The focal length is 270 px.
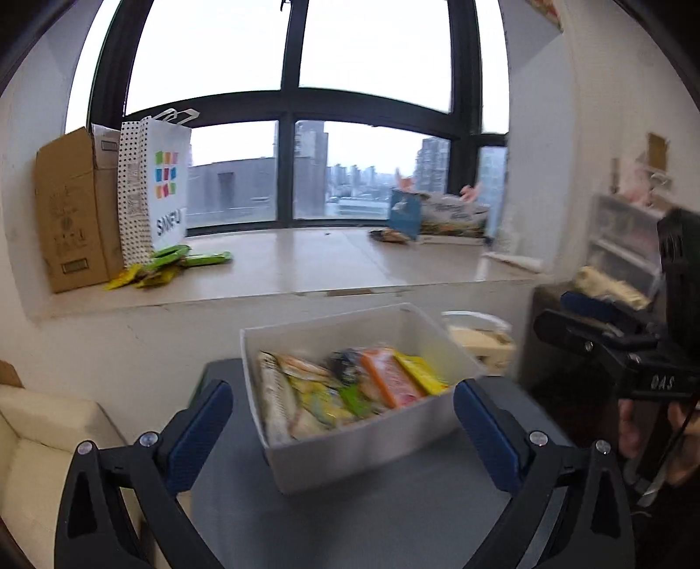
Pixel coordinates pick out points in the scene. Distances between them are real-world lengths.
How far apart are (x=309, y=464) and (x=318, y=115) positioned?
988mm

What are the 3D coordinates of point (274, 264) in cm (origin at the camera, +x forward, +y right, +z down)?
(59.0, -15.9, -8.7)

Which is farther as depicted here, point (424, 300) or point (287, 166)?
point (287, 166)

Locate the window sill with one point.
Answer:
(306, 263)

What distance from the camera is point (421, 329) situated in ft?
1.456

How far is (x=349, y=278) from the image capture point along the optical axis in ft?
1.768

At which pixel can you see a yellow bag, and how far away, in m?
[419, 372], 0.366 m

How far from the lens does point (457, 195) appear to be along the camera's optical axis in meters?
1.033

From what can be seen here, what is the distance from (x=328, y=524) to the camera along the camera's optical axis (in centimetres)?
23.3

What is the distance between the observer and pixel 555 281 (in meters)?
0.663

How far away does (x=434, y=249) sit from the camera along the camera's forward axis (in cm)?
78.7

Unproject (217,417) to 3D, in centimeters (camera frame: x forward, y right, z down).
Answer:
(9.4, -5.2, 4.7)

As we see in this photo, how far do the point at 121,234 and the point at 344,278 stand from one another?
598 millimetres

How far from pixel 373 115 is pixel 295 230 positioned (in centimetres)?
52.9

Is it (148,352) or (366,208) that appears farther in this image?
(366,208)

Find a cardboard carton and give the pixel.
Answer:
(74, 210)

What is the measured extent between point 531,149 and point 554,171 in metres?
0.120

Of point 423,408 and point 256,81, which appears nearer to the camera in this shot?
point 423,408

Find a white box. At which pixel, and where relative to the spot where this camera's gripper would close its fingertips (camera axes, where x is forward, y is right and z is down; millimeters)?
(346, 450), offset (122, 2, 120)

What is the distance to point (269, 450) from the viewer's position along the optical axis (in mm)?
210

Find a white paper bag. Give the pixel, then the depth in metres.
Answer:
[162, 188], 0.589 metres

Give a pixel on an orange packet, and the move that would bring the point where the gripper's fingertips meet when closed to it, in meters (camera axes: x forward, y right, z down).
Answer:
(387, 378), offset (0.235, 0.060, 0.071)

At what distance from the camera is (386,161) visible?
948mm
